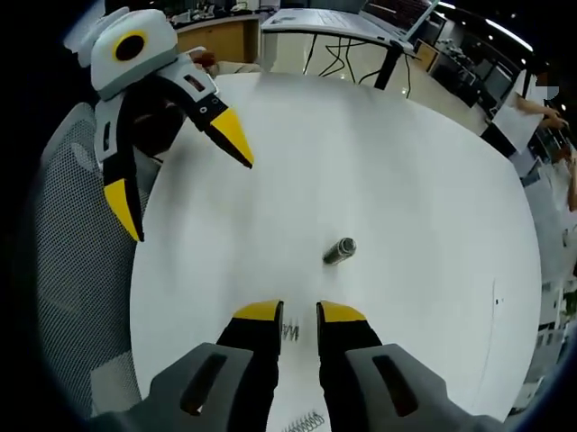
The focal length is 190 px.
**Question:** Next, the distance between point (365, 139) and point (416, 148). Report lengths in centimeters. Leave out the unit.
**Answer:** 10.6

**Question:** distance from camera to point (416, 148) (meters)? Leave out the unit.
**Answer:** 0.273

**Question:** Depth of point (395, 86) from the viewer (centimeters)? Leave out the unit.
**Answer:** 172.2

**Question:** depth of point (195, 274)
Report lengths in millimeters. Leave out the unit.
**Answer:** 172

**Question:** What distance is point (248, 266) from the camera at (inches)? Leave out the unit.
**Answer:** 7.1

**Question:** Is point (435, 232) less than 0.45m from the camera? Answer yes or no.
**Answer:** yes

